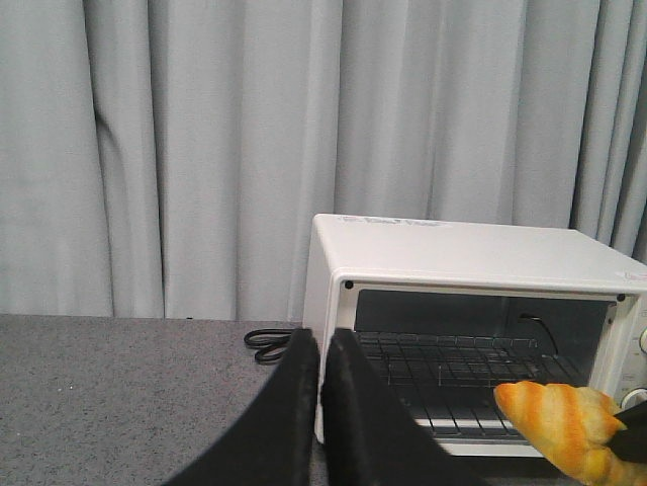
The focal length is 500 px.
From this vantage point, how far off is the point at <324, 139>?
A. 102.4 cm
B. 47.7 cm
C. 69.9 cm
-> C.
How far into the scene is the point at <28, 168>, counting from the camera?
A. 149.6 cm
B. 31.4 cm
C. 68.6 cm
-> C.
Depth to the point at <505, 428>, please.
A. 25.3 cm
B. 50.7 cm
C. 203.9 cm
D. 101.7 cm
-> B.
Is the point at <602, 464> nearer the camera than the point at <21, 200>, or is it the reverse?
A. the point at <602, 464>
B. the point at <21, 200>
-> A.
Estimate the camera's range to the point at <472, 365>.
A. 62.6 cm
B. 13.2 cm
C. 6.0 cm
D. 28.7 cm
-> A.
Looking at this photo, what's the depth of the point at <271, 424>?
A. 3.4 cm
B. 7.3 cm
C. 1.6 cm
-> B.
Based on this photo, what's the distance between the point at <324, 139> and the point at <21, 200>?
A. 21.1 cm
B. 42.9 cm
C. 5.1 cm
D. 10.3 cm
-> B.
